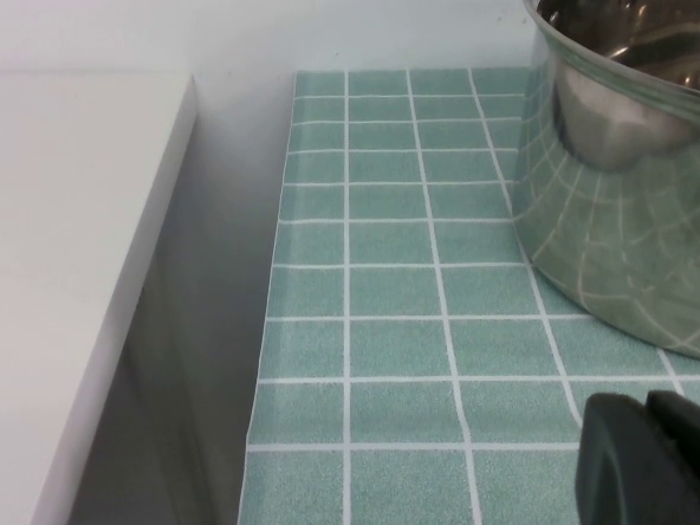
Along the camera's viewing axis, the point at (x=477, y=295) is 357 mm out.
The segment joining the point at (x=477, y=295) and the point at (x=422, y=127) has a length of 176 mm.
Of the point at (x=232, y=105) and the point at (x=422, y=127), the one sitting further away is the point at (x=232, y=105).
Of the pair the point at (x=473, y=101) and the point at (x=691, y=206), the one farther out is the point at (x=473, y=101).
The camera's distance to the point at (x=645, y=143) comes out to 275 mm.
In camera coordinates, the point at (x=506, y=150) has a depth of 468 mm.
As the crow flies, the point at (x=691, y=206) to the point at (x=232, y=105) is 398 mm.
